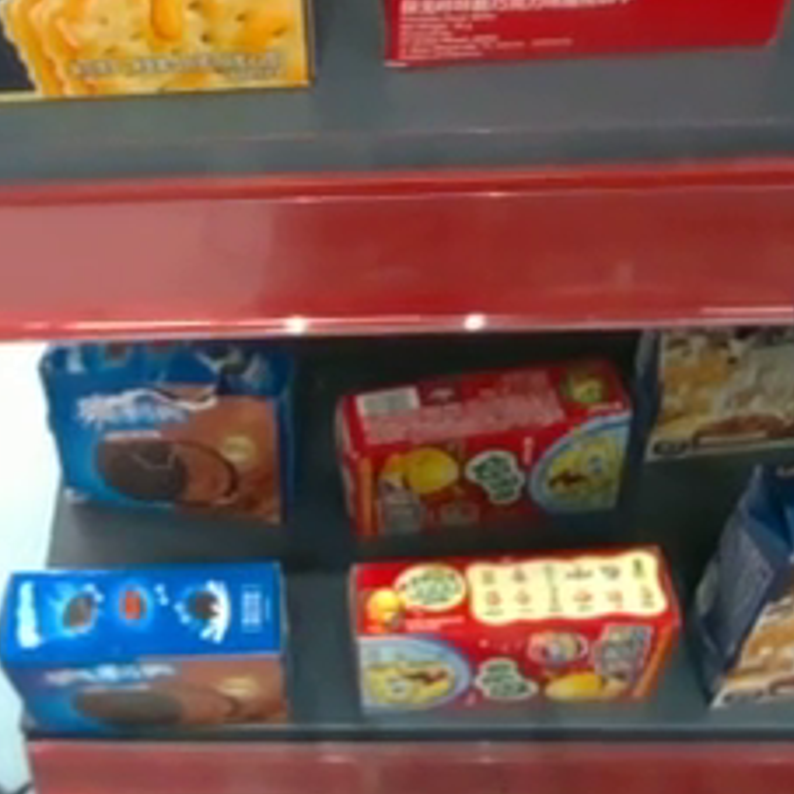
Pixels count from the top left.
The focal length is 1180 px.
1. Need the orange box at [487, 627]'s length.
about 140 mm
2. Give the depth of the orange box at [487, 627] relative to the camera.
about 527 mm
